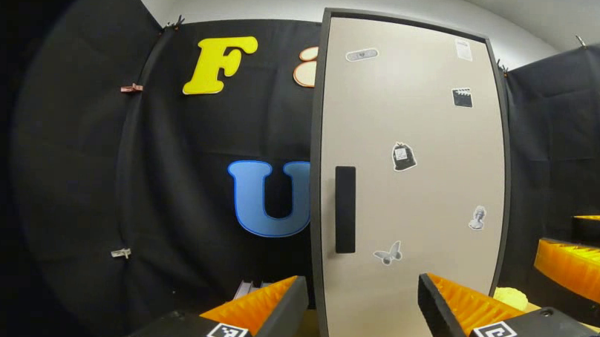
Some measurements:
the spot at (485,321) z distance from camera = 2.4 inches
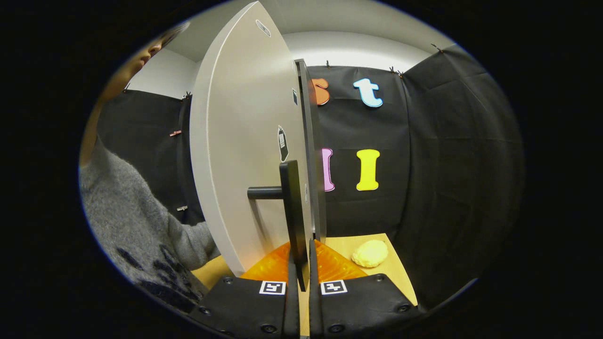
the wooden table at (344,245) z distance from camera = 27.8 inches
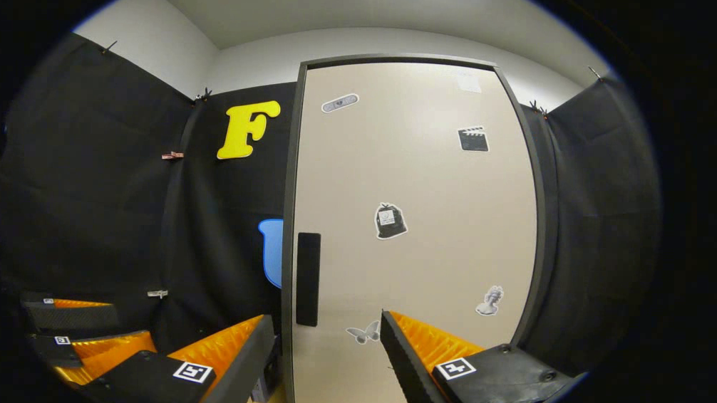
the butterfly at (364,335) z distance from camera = 10.3 inches
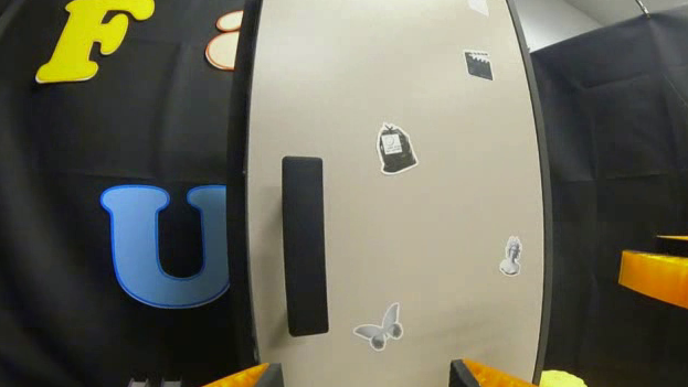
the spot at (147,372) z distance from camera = 24.8 inches
